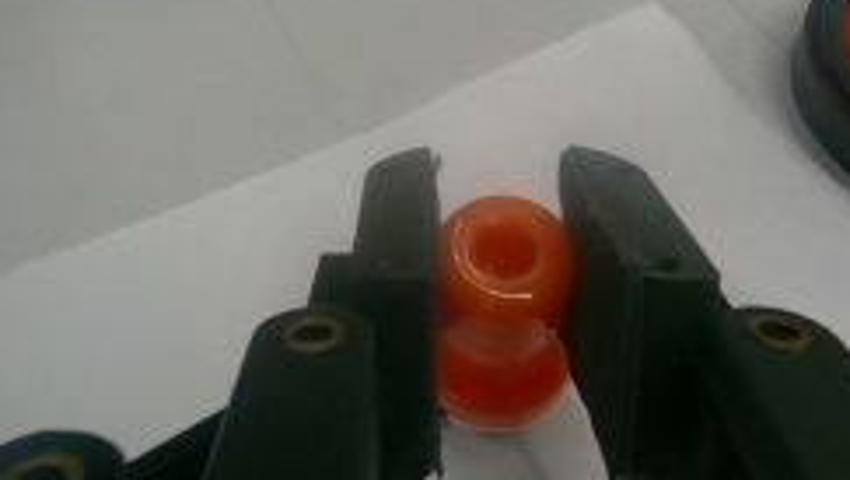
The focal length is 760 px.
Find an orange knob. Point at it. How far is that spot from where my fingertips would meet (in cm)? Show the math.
Where the fingertips would meet: pixel (492, 215), depth ≈ 11.2 cm
Orange knob: pixel (501, 240), depth ≈ 8.8 cm
Ahead = object depth − fingertip depth = 8.8 − 11.2 = -2.4 cm
Right of the fingertips ≈ -0.1 cm
Down from the fingertips ≈ 0.1 cm
Straight-line distance = √(ahead² + right² + down²) = √((-2.4)² + (-0.1)² + 0.1²) = 2.4 cm
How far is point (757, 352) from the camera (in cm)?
6.5
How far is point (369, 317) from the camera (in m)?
0.07
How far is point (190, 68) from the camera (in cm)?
16.8
